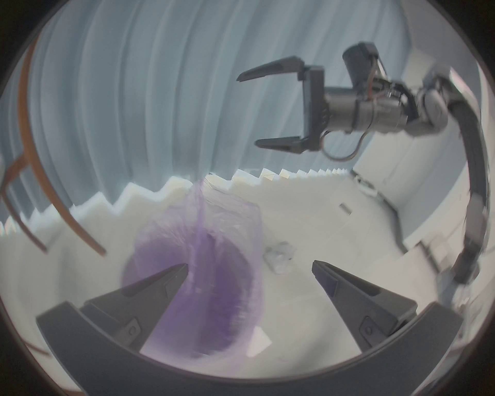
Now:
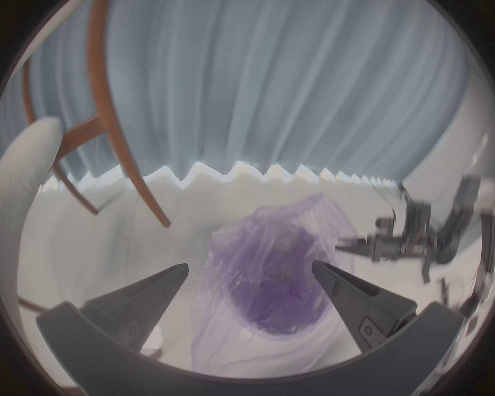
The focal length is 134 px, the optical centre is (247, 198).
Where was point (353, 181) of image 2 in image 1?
[299, 176]
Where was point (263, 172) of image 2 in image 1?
[197, 184]
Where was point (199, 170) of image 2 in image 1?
[133, 192]
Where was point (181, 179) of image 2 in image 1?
[112, 203]
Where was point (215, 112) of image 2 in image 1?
[133, 130]
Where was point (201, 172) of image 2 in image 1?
[135, 193]
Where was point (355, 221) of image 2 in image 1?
[306, 213]
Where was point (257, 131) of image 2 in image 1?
[179, 142]
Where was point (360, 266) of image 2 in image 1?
[321, 257]
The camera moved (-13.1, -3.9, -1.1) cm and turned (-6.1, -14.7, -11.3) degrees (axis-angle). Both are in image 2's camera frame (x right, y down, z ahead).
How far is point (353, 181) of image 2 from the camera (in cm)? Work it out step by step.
Match in image 1: (299, 176)
Lens distortion: too large to triangulate
Depth by eye ≈ 93.3 cm
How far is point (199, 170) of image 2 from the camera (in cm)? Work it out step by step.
Match in image 1: (133, 192)
Lens distortion: too large to triangulate
Depth by eye ≈ 61.0 cm
